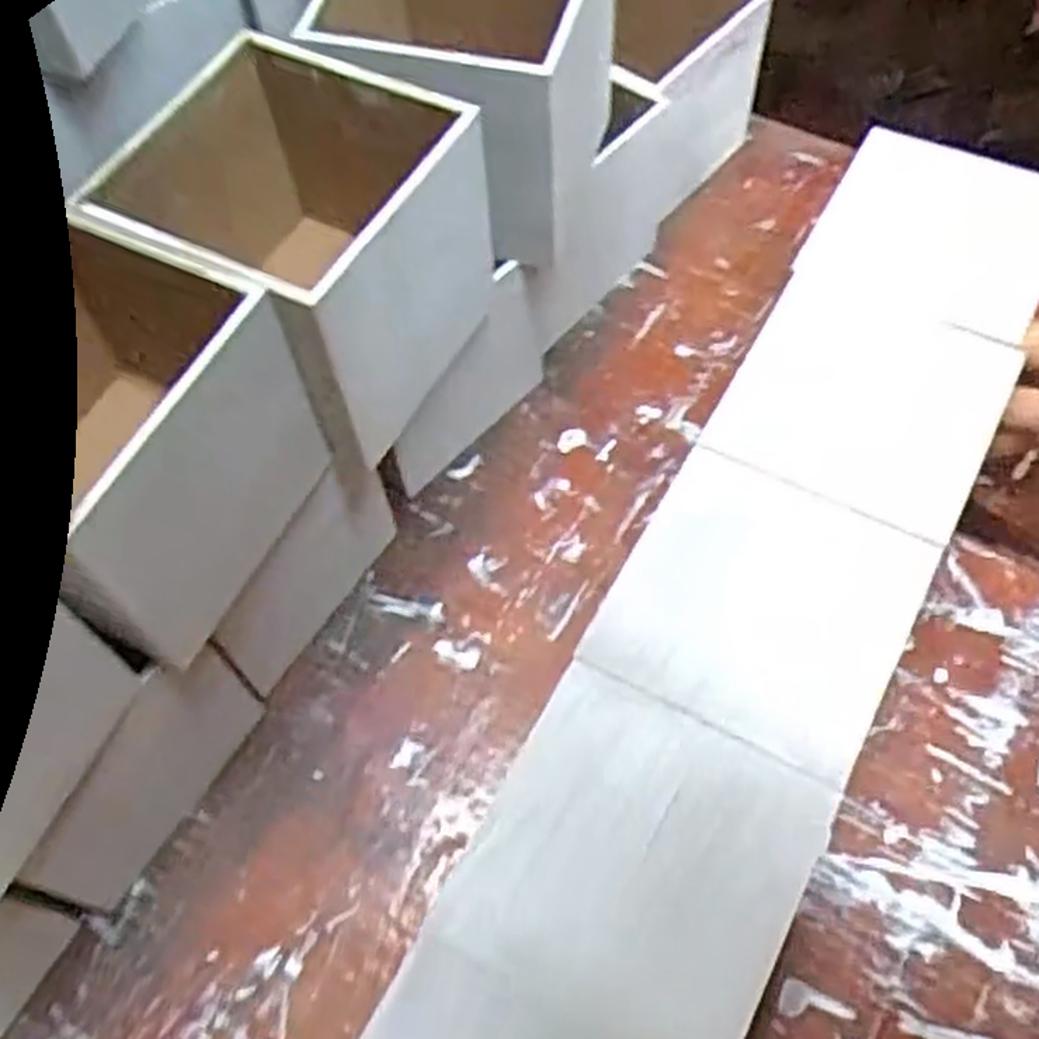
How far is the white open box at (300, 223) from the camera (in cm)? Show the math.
Edges: (194, 77), (471, 337)
Real size: about 16.2 cm
Size in pixels = sqrt((471 - 194)^2 + (337 - 77)^2) = 380 px
Focal length: about 990 px
Depth = focal length * real size / size in pixels = 990 * 16.2 / 380 = 42.2 cm
